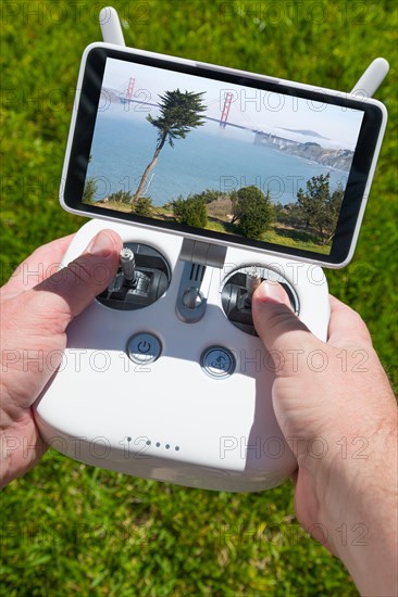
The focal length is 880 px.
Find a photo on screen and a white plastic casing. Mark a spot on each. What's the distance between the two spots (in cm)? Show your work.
Photo on screen: pixel (220, 155), depth: about 43.0 cm
White plastic casing: pixel (175, 381), depth: about 46.6 cm
Difference across the image: about 11.6 cm
Depth difference = 46.6 - 43.0 = 3.6 cm
Distance = sqrt(difference across the image^2 + depth difference^2) = sqrt(11.6^2 + 3.6^2) = 12.1 cm
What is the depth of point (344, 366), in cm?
45.5
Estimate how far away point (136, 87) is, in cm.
42.1
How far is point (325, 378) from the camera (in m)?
0.444
